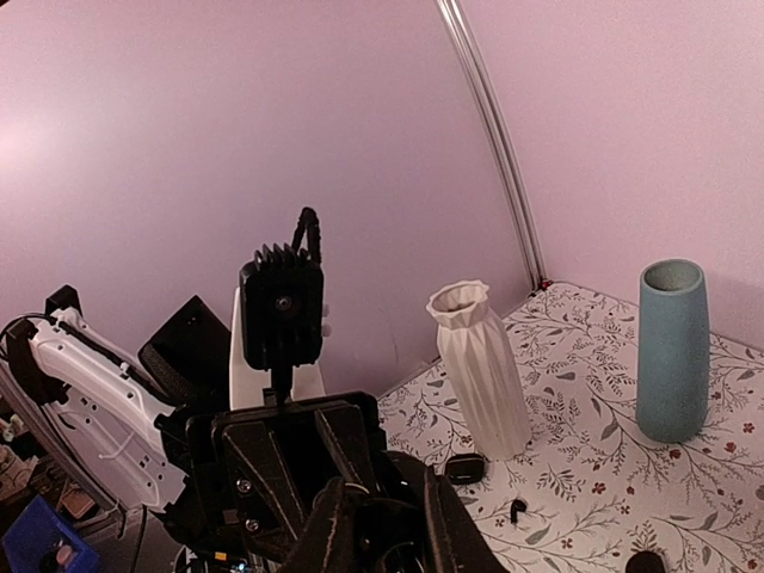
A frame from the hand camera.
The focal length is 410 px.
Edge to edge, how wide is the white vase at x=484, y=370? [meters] About 0.076 meters.
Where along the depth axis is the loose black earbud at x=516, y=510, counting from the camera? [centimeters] About 41.5 centimeters.
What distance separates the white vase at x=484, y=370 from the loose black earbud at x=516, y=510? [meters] About 0.182 meters.
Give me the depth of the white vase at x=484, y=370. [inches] About 16.7 inches.
